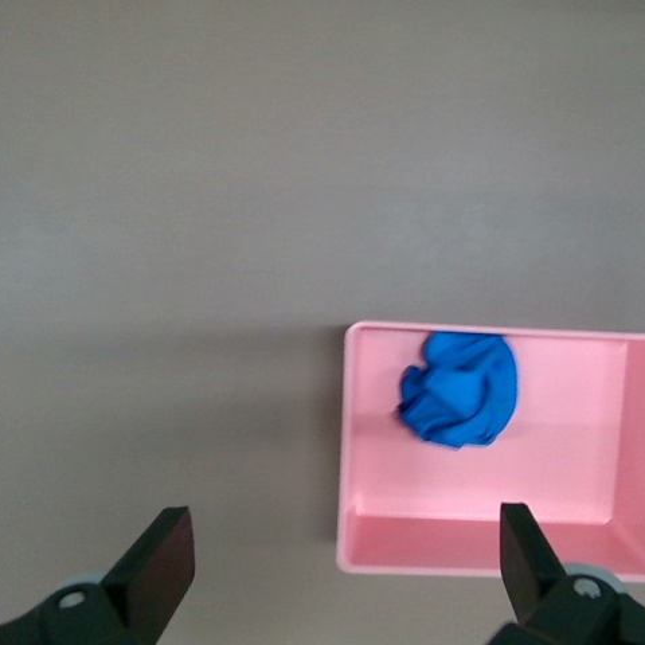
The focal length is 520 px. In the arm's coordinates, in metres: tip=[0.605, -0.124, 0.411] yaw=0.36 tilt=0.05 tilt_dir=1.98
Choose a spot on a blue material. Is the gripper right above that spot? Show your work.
Blue material: pixel (460, 402)
Spot straight below the gripper: (368, 352)
Offset right in the picture ~ 0.096 m
Offset up in the picture ~ -0.049 m
Picture right, in the arm's axes = (cos(yaw), sin(yaw)) = (cos(0.36), sin(0.36)) = (0.936, 0.352)
Picture up, in the arm's axes = (-sin(yaw), cos(yaw)) = (-0.352, 0.936)
Move = offset right * picture right + offset up * picture up = 0.096 * (0.936, 0.352) + (-0.049) * (-0.352, 0.936) = (0.107, -0.012) m
New position = tip + move = (0.605, -0.124) + (0.107, -0.012) = (0.712, -0.136) m
Length of the move = sqrt(0.107**2 + (-0.012)**2) = 0.108 m
Lined up (within 0.02 m)? 0.108 >= 0.02, so no
